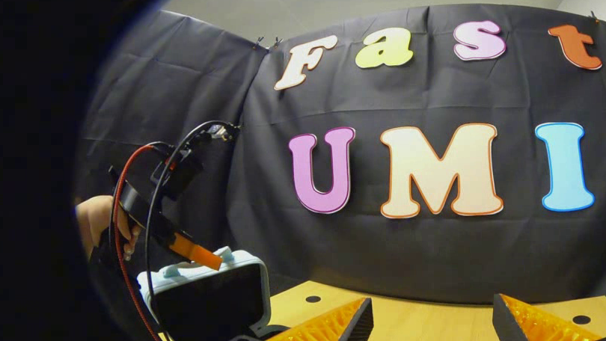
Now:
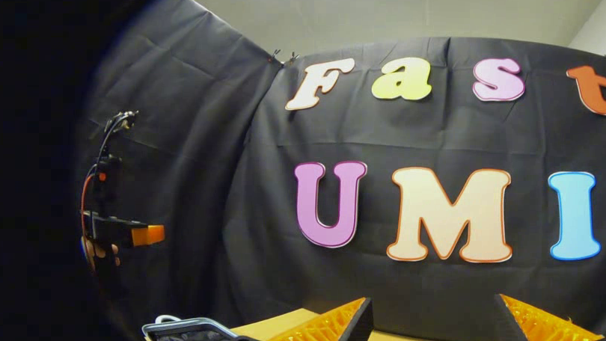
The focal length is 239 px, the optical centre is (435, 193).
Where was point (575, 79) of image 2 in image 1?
[558, 37]
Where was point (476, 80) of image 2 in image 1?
[457, 42]
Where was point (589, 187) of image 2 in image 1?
[578, 137]
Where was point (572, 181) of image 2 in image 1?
[560, 131]
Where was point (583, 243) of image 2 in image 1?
[576, 193]
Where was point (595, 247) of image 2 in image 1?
[589, 197]
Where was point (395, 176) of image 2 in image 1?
[383, 137]
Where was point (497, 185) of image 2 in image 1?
[484, 138]
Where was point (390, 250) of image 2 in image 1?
[384, 209]
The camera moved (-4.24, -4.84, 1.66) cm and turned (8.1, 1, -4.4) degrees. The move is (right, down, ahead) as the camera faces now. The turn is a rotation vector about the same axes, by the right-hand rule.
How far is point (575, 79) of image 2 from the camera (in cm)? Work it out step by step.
Match in image 1: (558, 37)
Lens distortion: too large to triangulate
Estimated depth ≈ 74.0 cm
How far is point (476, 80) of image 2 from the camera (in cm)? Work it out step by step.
Match in image 1: (457, 42)
Lens distortion: too large to triangulate
Estimated depth ≈ 80.5 cm
